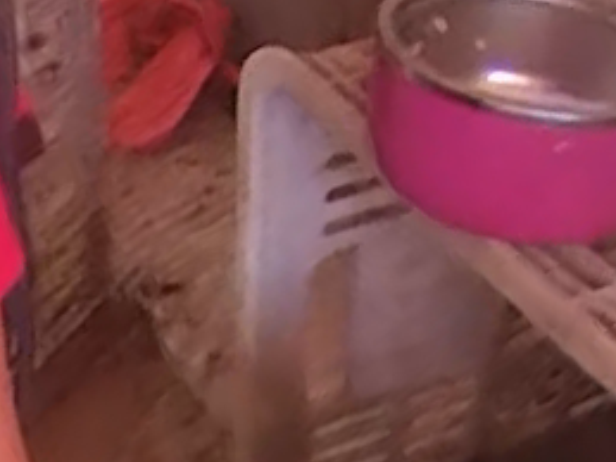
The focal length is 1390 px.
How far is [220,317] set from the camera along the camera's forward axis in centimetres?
106.8

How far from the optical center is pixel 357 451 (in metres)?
0.815

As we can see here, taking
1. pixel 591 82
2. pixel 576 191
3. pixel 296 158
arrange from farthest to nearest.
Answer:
pixel 296 158 → pixel 591 82 → pixel 576 191

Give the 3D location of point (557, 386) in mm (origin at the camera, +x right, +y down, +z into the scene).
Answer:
(170, 106, 933)

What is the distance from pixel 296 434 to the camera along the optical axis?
2.511ft

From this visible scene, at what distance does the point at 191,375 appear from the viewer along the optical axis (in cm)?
107.1

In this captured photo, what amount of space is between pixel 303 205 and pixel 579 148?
0.848 feet

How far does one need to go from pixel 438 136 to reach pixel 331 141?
16.3cm

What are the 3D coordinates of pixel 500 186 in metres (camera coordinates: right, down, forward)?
(0.064, -0.015, 0.458)

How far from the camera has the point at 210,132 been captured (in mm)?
1295

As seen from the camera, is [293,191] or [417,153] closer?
[417,153]

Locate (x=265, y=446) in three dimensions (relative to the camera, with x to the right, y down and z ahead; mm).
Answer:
(-24, 120, 779)

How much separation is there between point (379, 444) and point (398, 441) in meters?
0.033

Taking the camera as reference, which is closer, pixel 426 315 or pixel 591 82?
pixel 591 82

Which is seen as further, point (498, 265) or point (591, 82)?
point (591, 82)

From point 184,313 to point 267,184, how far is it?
0.453 m

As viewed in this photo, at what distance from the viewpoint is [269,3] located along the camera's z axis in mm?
1326

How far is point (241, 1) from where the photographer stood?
1.381 m

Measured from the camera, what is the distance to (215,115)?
4.329ft

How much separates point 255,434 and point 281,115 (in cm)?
22.5

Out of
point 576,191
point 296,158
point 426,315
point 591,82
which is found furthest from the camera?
point 426,315

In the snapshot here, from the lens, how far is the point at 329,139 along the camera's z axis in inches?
24.71

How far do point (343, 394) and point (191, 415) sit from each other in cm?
33.2
